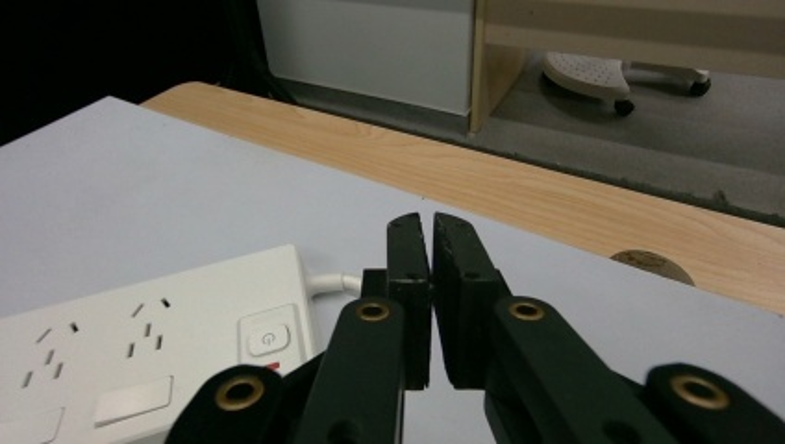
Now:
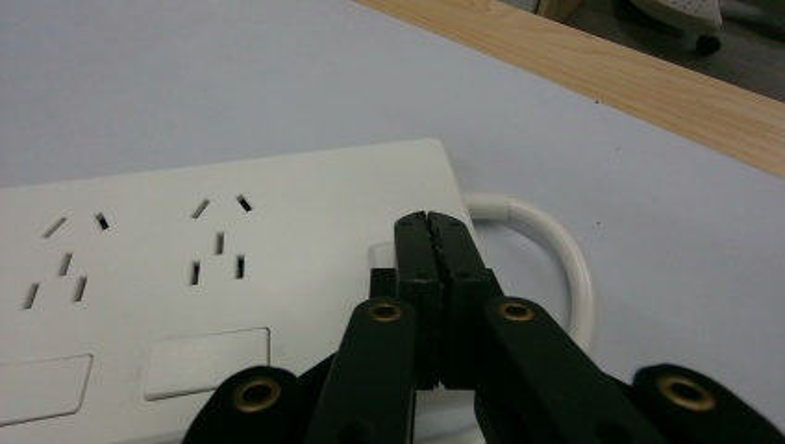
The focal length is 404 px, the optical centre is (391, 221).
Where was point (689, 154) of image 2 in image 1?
[482, 226]
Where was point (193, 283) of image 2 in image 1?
[129, 356]
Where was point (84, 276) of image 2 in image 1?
[61, 362]
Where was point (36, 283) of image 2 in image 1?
[30, 371]
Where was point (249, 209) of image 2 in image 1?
[168, 306]
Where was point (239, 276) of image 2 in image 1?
[158, 348]
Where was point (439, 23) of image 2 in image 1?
[332, 149]
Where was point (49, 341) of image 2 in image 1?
[37, 404]
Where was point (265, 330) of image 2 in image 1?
[171, 377]
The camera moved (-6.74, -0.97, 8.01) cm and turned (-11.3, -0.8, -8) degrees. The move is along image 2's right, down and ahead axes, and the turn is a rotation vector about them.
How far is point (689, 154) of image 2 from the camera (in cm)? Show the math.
In image 1: (482, 226)
Lens distortion: small
Corrected for the turn = (482, 226) rotated by (11.3, 0.8, 8) degrees = (493, 159)
Disparity in x = 493 - 689 = -196 px
Pixels from centre = 493 - 391 = 102 px
Depth = (focal length × move right - pixels from centre × move ahead) / disparity = (404 × (-6.74) - 102 × 8.01) / (-196) = (-2722.96 - 817.02) / (-196) = -3539.98 / (-196) = 18.1 cm
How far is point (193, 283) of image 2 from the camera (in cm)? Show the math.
In image 1: (129, 356)
Lens distortion: small
Corrected for the turn = (129, 356) rotated by (11.3, 0.8, 8) degrees = (136, 236)
Disparity in x = 136 - 193 = -57 px
Pixels from centre = 136 - 391 = -255 px
Depth = (focal length × move right - pixels from centre × move ahead) / disparity = (404 × (-6.74) - (-255) × 8.01) / (-57) = (-2722.96 - (-2042.55)) / (-57) = -680.41 / (-57) = 11.9 cm
